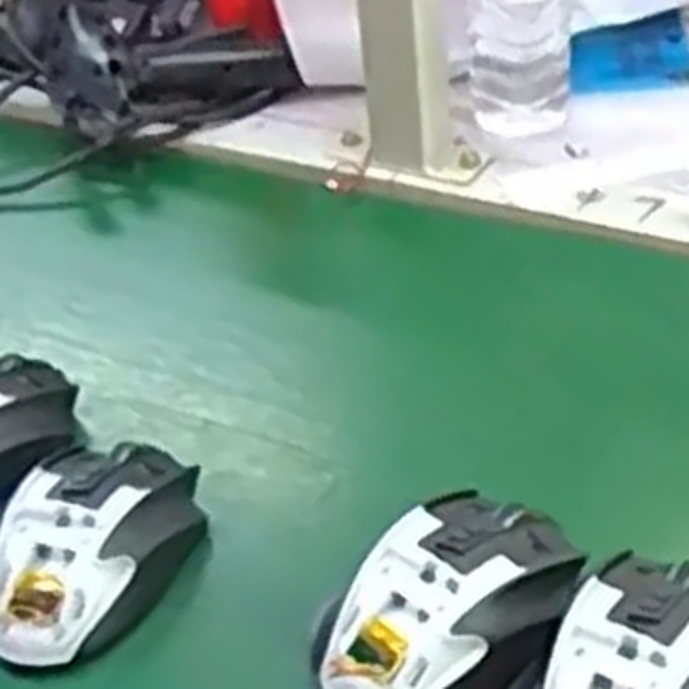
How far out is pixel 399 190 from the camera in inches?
32.56

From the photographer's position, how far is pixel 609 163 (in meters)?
0.818

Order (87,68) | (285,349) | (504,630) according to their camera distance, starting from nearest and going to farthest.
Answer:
(504,630) → (285,349) → (87,68)

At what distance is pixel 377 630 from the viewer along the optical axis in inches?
20.16

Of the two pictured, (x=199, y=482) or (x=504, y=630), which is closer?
(x=504, y=630)

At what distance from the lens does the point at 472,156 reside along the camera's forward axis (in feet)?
2.731

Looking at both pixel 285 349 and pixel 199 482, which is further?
pixel 285 349

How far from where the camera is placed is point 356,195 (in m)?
0.830

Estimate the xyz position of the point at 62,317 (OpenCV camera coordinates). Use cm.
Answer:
(-15.3, -1.5, 75.4)

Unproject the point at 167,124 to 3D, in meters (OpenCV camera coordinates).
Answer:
(-0.115, -0.143, 0.900)

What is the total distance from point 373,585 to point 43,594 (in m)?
0.133

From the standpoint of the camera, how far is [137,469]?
1.960 feet

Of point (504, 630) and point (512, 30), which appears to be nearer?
point (504, 630)

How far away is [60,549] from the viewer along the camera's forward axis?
556 millimetres

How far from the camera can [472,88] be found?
85.8 centimetres

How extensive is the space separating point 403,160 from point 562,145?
9.9 centimetres

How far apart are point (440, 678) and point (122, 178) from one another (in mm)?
475

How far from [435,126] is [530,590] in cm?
38.9

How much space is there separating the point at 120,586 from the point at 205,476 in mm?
88

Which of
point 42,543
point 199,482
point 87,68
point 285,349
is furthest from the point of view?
point 87,68

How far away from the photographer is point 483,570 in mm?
515

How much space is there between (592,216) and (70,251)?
32.4 centimetres

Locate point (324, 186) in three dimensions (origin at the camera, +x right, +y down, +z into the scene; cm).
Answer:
(-1.2, -9.6, 83.6)
